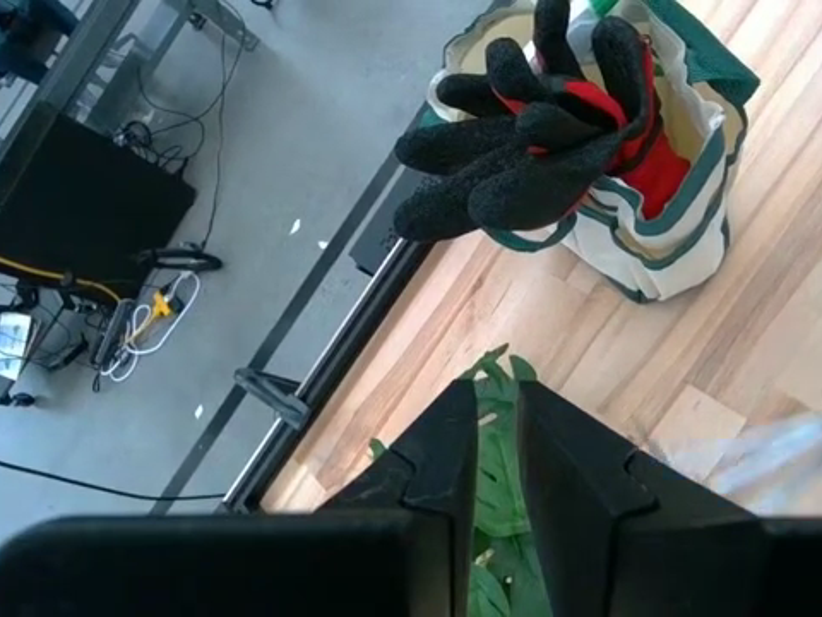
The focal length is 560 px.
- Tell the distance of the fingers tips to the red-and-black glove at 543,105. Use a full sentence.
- The gap between the jaw tips and the red-and-black glove at 543,105 is about 0.198 meters.
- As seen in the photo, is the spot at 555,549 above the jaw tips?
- No.
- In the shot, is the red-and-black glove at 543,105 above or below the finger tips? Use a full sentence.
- In the shot, the red-and-black glove at 543,105 is above the finger tips.
